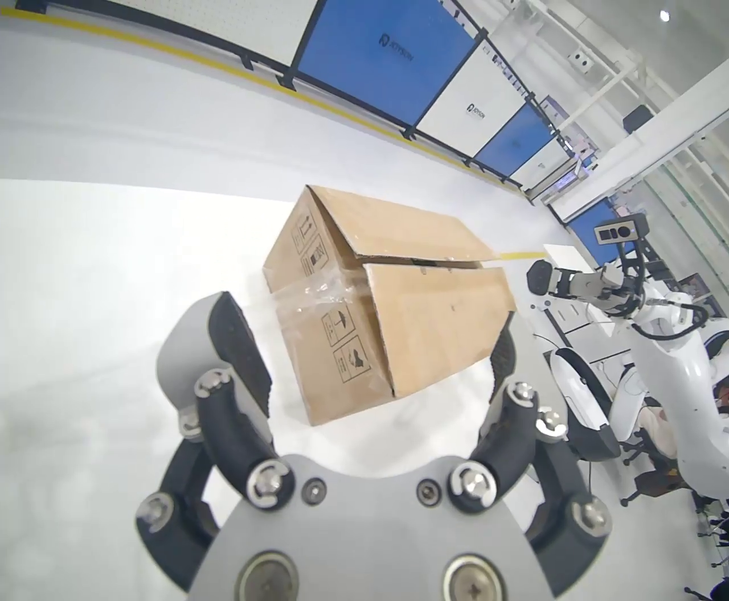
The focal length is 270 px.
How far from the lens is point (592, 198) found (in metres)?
5.400

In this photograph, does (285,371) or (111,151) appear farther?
(111,151)

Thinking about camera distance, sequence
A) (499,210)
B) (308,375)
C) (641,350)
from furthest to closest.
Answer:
(499,210) > (641,350) > (308,375)

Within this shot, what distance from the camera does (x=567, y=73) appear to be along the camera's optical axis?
4547 mm

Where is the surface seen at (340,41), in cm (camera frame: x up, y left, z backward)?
(198.0, 23.9, -197.4)

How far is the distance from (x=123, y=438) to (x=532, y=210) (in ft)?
19.941

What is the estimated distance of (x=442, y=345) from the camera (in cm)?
28.1

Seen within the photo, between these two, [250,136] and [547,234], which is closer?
[250,136]

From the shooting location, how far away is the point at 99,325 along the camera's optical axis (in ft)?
0.849

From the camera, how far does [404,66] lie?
2340 millimetres

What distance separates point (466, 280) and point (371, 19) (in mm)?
2596

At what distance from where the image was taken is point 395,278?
0.865 ft

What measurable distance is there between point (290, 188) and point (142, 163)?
26.39 inches

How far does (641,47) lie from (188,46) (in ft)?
23.286

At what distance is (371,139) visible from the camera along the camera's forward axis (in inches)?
95.95

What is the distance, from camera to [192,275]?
337 millimetres

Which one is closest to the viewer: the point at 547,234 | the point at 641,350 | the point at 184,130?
the point at 641,350

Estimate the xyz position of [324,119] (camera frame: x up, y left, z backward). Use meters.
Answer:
(1.447, 0.372, -2.119)

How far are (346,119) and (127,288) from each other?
2.596 m

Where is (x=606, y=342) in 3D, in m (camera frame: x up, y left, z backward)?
(-0.405, -2.247, -2.502)

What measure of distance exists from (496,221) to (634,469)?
9.582 ft

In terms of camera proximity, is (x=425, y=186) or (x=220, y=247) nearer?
(x=220, y=247)

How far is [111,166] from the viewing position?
0.976 m
